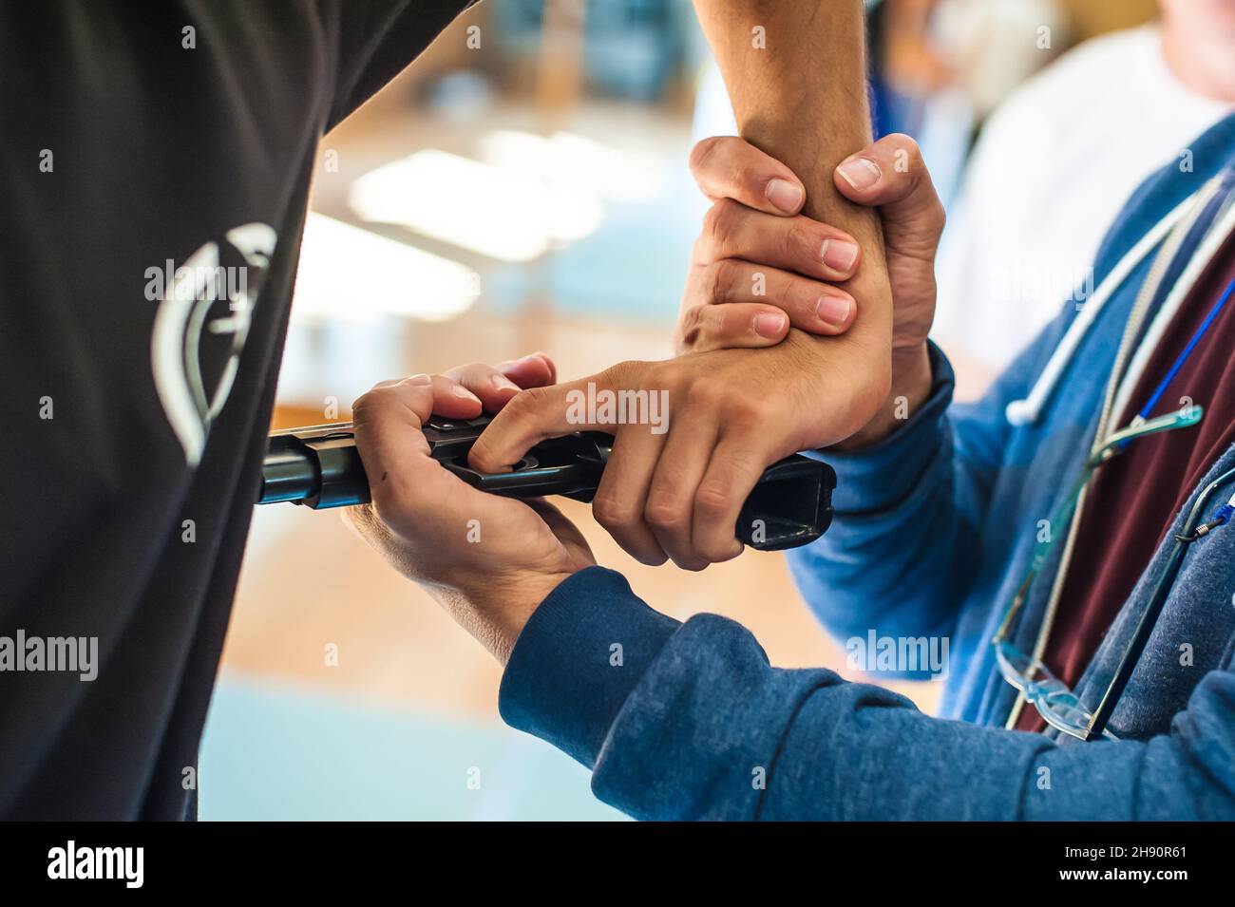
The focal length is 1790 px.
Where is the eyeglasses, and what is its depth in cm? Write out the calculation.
Location: (1033, 668)
Opposite edges: (1045, 720), (1136, 419)
Size in the image = √((1136 − 1045)² + (720 − 419)²) = 314 px
True size ≈ 13.5 cm
Distance = focal length × true size / size in the image = 1790 × 13.5 / 314 = 77.0 cm
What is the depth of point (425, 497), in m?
0.664
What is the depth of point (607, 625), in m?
0.673
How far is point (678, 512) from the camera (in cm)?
69.5
